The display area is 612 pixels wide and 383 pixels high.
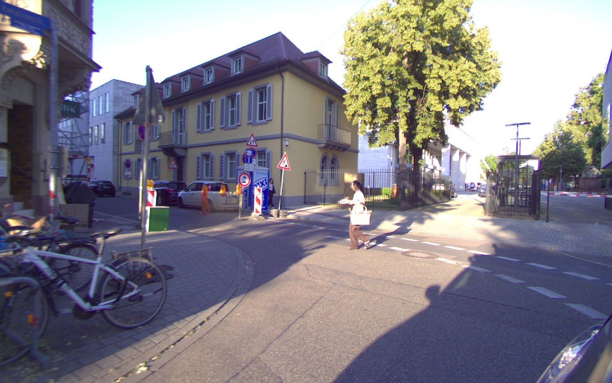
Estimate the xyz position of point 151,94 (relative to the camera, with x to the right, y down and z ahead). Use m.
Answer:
(-2.23, -1.35, 4.79)

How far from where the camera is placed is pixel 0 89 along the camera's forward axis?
7300 mm

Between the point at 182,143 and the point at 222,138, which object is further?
the point at 182,143

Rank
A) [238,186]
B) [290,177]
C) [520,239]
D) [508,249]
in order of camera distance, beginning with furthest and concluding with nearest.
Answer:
[290,177]
[238,186]
[520,239]
[508,249]

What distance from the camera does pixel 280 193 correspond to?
768 inches

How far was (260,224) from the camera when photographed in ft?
38.6

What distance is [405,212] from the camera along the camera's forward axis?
16576 millimetres

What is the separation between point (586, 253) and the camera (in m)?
8.13

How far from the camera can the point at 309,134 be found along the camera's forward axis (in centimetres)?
2125

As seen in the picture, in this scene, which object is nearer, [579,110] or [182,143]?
[182,143]

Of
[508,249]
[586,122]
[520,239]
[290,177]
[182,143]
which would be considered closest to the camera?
[508,249]

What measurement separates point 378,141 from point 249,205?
9903 mm

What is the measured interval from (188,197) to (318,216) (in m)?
7.64

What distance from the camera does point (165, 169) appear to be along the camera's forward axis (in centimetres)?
2902

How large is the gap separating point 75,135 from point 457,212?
1941 centimetres

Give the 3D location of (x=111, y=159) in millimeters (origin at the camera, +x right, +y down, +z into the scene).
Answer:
(-22154, -3501, 37682)

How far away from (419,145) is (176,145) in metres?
18.3

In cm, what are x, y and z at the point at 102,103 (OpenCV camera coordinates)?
(-2421, -1005, 3941)

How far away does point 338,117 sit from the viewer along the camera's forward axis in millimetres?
24520

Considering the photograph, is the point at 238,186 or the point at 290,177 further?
the point at 290,177

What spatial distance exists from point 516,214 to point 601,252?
7521 mm

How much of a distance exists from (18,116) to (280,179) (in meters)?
12.3

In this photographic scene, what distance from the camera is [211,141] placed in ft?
79.0
